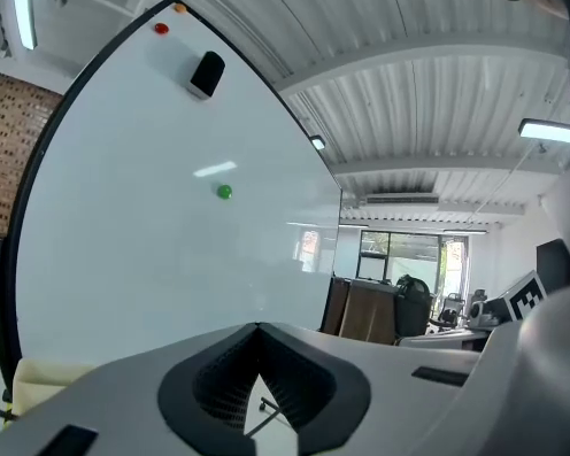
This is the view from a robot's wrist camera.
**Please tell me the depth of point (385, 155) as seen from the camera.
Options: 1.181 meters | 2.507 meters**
2.507 meters

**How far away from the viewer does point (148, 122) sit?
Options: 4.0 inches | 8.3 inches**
8.3 inches

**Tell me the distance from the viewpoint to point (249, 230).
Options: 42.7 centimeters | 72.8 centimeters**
42.7 centimeters

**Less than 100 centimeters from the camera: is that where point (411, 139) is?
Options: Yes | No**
No

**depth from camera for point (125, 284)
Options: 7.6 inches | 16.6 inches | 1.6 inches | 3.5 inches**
7.6 inches

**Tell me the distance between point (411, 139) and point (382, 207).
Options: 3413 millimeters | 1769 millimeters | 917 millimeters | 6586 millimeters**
1769 millimeters

